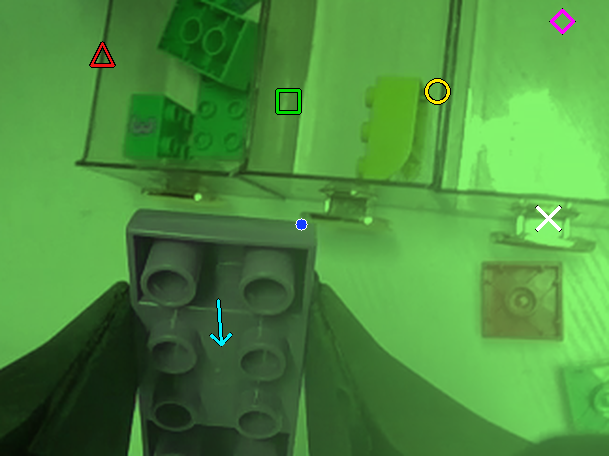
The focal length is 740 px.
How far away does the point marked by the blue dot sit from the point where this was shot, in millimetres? 127 mm
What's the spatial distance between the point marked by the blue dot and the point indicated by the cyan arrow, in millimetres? 26 mm
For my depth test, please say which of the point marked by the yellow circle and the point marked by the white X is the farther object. the point marked by the yellow circle
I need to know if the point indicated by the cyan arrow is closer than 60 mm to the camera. no
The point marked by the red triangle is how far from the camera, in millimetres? 333 mm
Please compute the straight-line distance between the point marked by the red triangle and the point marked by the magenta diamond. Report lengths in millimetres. 209 mm
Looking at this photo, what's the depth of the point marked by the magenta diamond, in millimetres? 336 mm
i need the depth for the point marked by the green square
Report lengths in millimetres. 351 mm
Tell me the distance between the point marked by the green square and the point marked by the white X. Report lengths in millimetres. 131 mm
